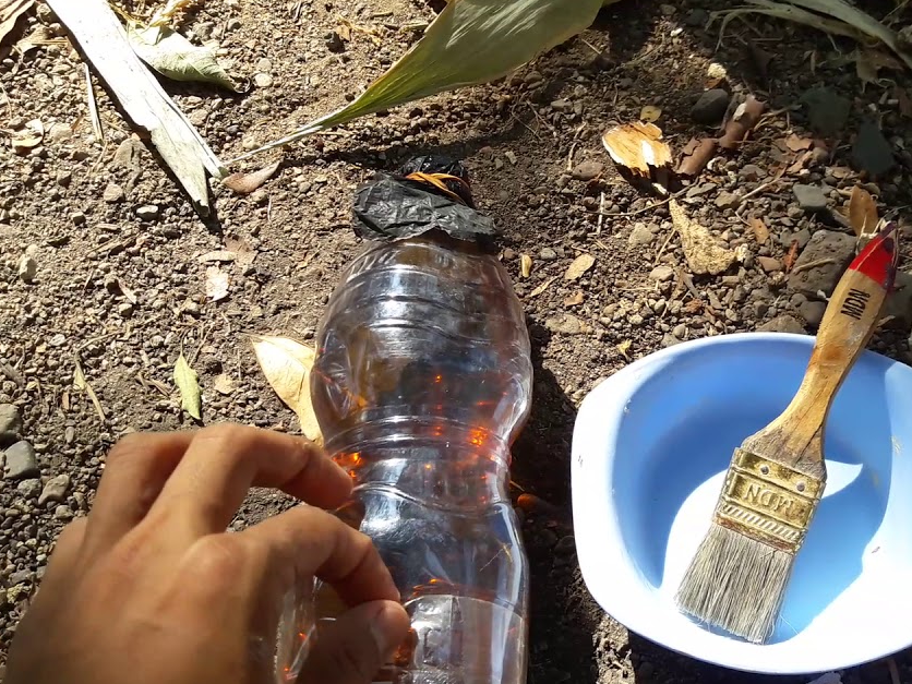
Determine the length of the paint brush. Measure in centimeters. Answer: Estimated 17.5 centimeters.
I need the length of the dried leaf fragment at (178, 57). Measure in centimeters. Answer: 6.2 centimeters or so.
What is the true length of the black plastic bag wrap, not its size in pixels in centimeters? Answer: Looks like 6.0 centimeters.
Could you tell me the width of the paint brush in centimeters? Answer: Around 3.7 centimeters across.
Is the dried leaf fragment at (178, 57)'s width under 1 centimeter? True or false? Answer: false
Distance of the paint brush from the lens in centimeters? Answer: Roughly 46.7 centimeters.
